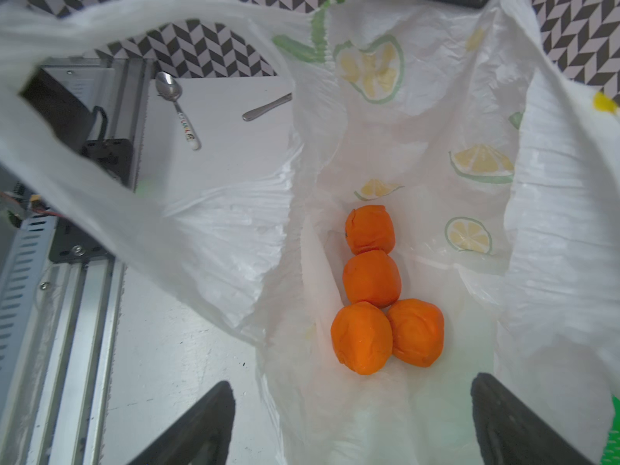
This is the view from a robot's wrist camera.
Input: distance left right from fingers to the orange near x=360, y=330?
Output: 24 millimetres right
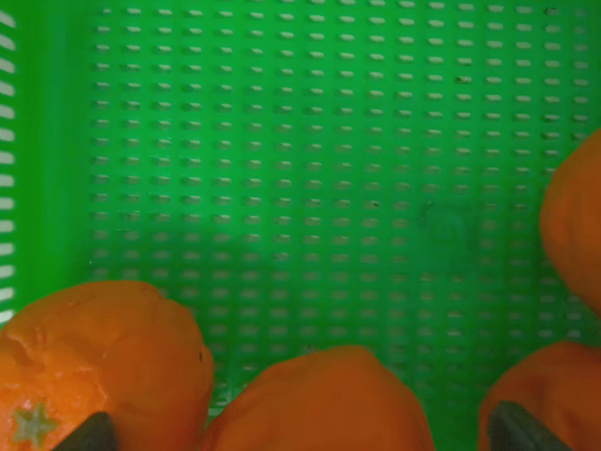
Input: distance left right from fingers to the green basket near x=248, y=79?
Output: 13 millimetres left
